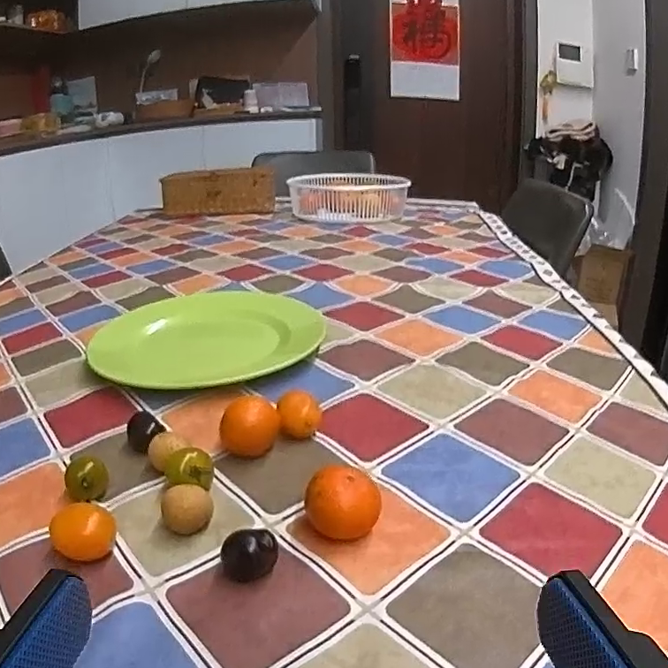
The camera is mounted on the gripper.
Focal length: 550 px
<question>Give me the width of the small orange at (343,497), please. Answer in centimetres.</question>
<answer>3.9 cm</answer>
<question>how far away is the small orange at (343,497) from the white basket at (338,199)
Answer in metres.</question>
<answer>0.875 m</answer>
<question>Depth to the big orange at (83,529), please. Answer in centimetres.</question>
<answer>25.5 cm</answer>
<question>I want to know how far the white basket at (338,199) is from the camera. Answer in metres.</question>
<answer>1.013 m</answer>
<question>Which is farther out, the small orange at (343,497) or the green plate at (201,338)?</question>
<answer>the green plate</answer>
